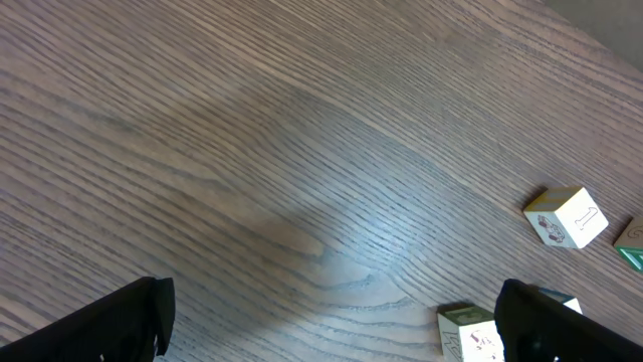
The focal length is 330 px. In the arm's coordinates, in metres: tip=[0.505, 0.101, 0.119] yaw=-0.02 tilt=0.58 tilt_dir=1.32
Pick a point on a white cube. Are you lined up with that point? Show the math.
White cube: at (568, 220)
Spot straight below the gripper: (293, 252)
Gap right in the image ≈ 0.178 m
Gap up in the image ≈ 0.024 m
Image right, in the arm's axes = (cos(yaw), sin(yaw)) = (cos(-0.02), sin(-0.02)) = (1.000, -0.020)
Image up, in the arm's axes = (-sin(yaw), cos(yaw)) = (0.020, 1.000)
Move = gap right × image right + gap up × image up = 0.178 × (1.000, -0.020) + 0.024 × (0.020, 1.000) = (0.178, 0.020) m
Target = tip + move = (0.505, 0.101) + (0.178, 0.020) = (0.683, 0.121) m
Length of the move = √(0.178² + 0.020²) = 0.179 m
Lined up (within 0.02 m)? 0.179 ≥ 0.02, so no
